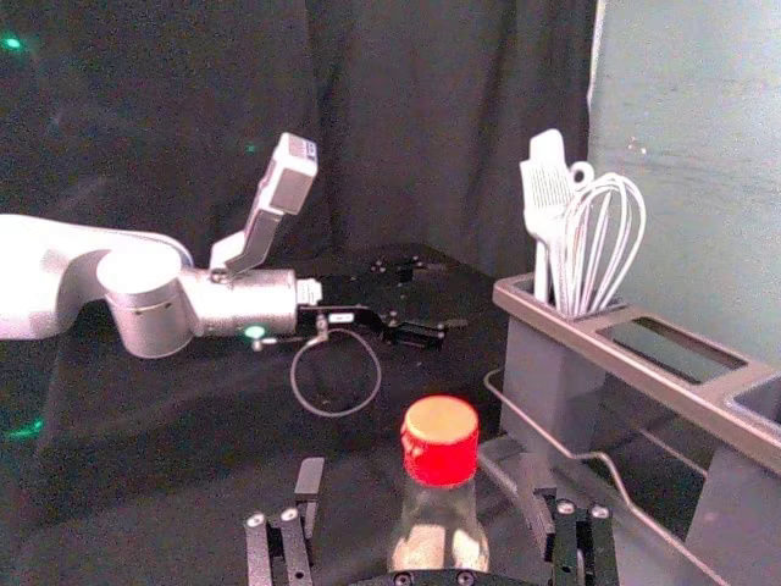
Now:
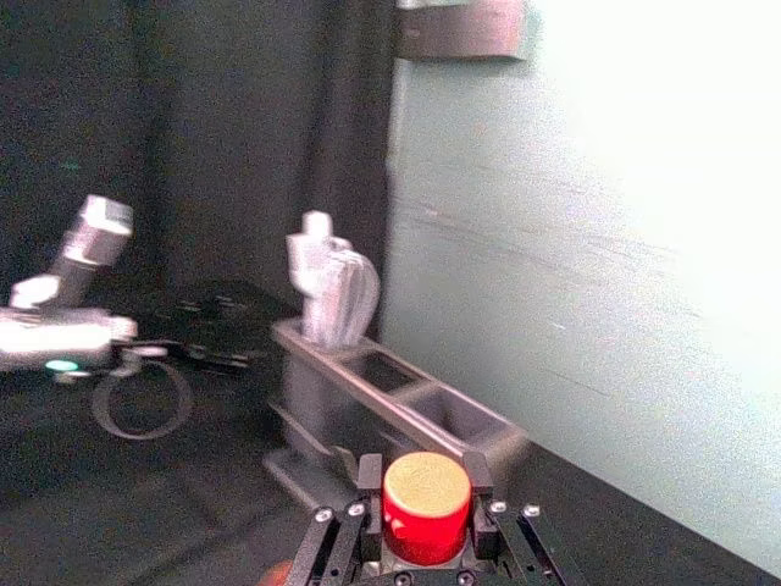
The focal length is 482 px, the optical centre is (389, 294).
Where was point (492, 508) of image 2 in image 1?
on the gripper
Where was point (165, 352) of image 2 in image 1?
[353, 318]
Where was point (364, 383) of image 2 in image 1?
[646, 366]
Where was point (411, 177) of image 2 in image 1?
[615, 109]
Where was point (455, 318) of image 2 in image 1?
[674, 280]
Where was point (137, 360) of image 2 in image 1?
[326, 326]
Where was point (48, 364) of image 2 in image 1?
[237, 329]
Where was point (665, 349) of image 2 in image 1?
out of view
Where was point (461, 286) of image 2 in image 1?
[685, 240]
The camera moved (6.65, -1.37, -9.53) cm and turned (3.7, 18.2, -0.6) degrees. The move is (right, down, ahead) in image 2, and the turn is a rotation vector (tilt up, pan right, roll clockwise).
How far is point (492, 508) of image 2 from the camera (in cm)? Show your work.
In image 1: it moves with the camera, so can't triangulate
Depth by eye ≈ 13.1 cm
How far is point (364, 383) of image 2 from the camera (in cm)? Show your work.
In image 1: (646, 366)
Lens distortion: small
Without the rotation = (646, 366) rotated by (-3.7, -18.2, 0.6) degrees = (474, 391)
Parallax in x = 474 - 364 = 110 px
Pixels from centre = 474 - 389 = 85 px
Depth = (focal length × move right - pixels from centre × move ahead) / parallax = (482 × 6.65 - 85 × (-9.53)) / 110 = (3205.3 - (-810.05)) / 110 = 4015.35 / 110 = 36.5 cm
